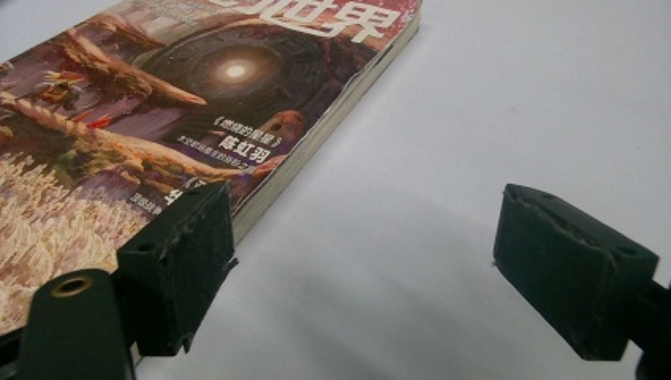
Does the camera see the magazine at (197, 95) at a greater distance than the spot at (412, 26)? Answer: No.
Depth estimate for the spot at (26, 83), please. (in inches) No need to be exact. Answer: 7 in or so.
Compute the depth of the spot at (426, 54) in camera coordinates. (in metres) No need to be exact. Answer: Maybe 0.20 m.
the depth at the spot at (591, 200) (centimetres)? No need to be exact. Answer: 14 cm, roughly.
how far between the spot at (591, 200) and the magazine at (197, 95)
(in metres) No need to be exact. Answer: Just about 0.19 m.
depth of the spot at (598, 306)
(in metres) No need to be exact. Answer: 0.07 m.
